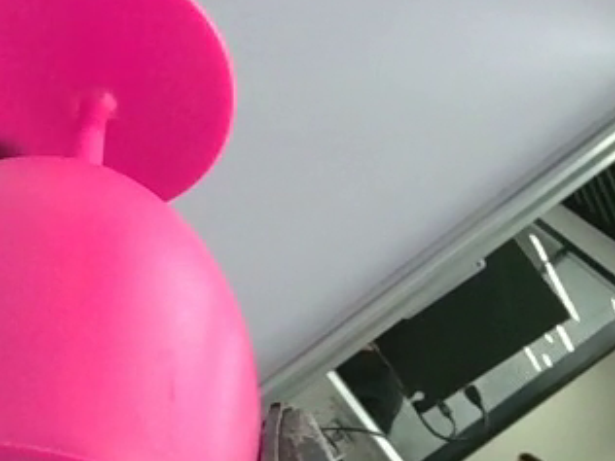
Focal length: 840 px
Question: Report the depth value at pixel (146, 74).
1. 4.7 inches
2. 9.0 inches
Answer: 2

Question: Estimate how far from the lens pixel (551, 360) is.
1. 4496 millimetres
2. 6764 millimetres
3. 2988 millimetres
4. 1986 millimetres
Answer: 1

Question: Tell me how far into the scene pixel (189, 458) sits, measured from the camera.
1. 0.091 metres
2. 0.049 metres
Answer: 1

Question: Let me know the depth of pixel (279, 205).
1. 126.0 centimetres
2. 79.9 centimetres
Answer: 2

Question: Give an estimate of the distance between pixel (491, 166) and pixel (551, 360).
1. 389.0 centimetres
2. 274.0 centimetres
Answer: 1

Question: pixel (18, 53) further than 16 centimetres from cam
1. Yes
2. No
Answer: 1

